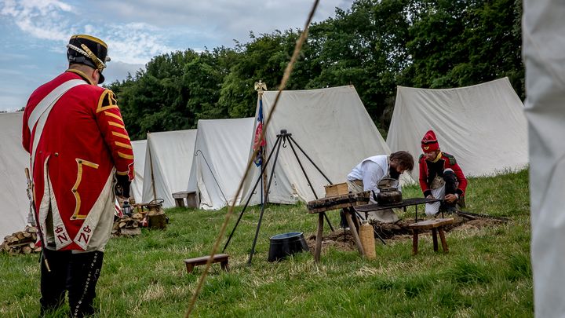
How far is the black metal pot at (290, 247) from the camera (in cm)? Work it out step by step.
Opposite edges: (267, 259), (308, 245)
Real size ≈ 37.9 cm
Apparent size = √((308 - 267)² + (259 - 245)²) = 43 px
Focal length ≈ 510 px
Depth = focal length × real size / apparent size = 510 × 37.9 / 43 = 449.5 cm
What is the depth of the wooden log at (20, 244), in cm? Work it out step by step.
Opposite edges: (9, 245), (35, 245)
Real size ≈ 34.6 cm
Apparent size = 35 - 9 = 26 px
Depth = focal length × real size / apparent size = 510 × 34.6 / 26 = 678.7 cm
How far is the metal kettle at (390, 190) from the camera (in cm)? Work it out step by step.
Opposite edges: (387, 178), (387, 205)
Real size ≈ 25.0 cm
Apparent size = 205 - 178 = 27 px
Depth = focal length × real size / apparent size = 510 × 25.0 / 27 = 472.2 cm
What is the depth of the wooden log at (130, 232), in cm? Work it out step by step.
Opposite edges: (120, 232), (141, 231)
Real size ≈ 31.4 cm
Apparent size = √((141 - 120)² + (232 - 231)²) = 21 px
Depth = focal length × real size / apparent size = 510 × 31.4 / 21 = 762.6 cm
